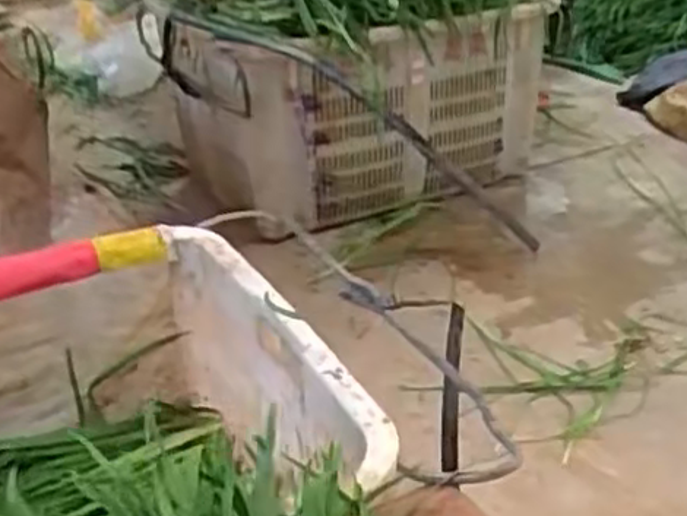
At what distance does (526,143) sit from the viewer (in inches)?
77.45

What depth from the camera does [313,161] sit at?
177.1cm

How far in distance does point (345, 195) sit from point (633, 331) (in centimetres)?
62.1

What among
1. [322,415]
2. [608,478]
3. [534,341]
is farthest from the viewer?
[534,341]

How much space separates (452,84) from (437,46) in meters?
0.088

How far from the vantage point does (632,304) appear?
1.495 m

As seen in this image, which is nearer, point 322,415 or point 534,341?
point 322,415

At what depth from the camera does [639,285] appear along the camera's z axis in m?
1.570

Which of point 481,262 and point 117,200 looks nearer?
point 481,262

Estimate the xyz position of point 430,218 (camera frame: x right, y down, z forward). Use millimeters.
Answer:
(165, -73, 1785)

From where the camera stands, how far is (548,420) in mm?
1295

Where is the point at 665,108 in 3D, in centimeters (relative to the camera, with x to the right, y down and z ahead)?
(72.3, -33.6, 208.8)

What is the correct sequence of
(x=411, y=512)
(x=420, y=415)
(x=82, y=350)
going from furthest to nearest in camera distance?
(x=420, y=415) → (x=82, y=350) → (x=411, y=512)

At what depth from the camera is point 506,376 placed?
55.87 inches

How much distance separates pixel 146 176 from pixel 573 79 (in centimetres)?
109.0

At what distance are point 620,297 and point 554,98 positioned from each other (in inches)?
34.11

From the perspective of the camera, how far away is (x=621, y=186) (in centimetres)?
193.4

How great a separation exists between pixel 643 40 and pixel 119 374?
5.954 ft

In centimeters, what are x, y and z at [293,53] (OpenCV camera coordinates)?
(-7.8, -33.2, 159.6)

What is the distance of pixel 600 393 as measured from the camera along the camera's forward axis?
132.5 centimetres

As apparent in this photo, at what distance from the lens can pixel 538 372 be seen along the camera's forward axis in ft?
4.622

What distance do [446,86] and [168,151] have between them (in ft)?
2.207

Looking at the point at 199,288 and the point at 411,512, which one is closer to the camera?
the point at 411,512
